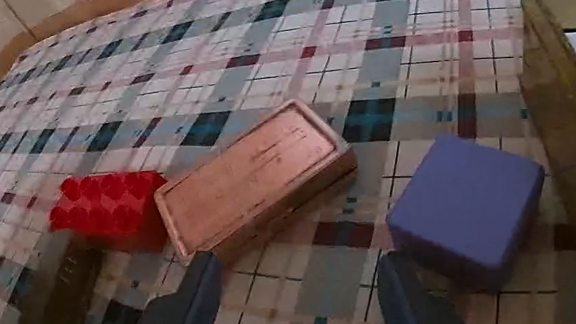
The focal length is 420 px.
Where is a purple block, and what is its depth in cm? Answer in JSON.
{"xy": [462, 214], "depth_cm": 11.2}
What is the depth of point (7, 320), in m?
0.173
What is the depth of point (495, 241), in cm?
10.3
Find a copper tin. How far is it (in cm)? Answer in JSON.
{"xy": [233, 199], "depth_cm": 15.1}
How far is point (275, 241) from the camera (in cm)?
15.3
